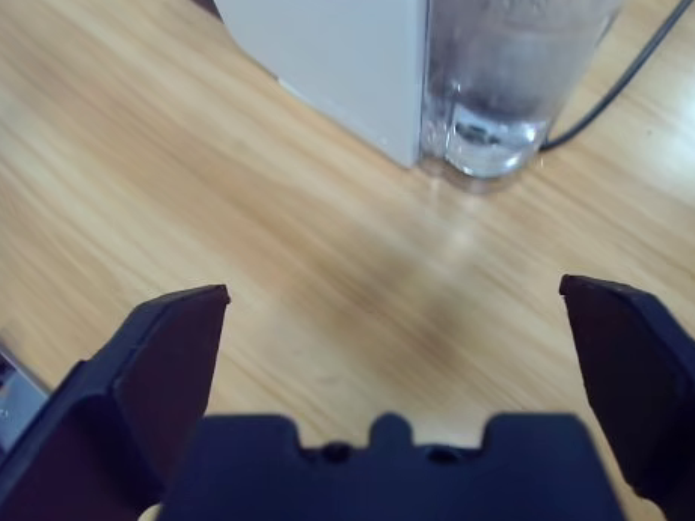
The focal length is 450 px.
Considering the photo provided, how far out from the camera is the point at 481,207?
1.049 ft

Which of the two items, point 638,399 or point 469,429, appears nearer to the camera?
point 638,399

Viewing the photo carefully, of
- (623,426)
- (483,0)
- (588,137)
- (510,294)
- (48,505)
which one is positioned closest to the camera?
(48,505)

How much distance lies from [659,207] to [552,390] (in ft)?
0.506

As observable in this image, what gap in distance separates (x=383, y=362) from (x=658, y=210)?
8.74 inches

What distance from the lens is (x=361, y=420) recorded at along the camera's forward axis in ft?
0.928

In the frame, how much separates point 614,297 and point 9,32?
0.511 meters

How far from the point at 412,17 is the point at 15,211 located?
32.3 centimetres

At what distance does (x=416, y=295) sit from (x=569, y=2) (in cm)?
18.5

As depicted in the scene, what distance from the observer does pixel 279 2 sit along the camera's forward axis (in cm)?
27.8

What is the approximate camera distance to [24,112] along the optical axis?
388 mm

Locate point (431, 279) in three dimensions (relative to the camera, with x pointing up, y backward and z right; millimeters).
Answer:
(-13, -307, 59)

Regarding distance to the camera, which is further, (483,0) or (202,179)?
(202,179)

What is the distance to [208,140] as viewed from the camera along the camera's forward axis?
36.1 centimetres

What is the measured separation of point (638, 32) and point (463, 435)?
1.107 feet

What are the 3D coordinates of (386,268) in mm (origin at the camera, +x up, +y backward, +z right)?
(-6, -313, 28)

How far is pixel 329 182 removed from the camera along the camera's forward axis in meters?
0.339

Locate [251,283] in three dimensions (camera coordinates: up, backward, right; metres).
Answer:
(-0.017, -0.321, -0.067)

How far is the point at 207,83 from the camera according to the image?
1.239 ft

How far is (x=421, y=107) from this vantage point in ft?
0.890

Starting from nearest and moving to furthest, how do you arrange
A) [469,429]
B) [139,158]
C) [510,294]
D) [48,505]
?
1. [48,505]
2. [469,429]
3. [510,294]
4. [139,158]

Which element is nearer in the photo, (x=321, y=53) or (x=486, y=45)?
(x=486, y=45)

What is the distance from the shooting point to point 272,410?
11.53 inches
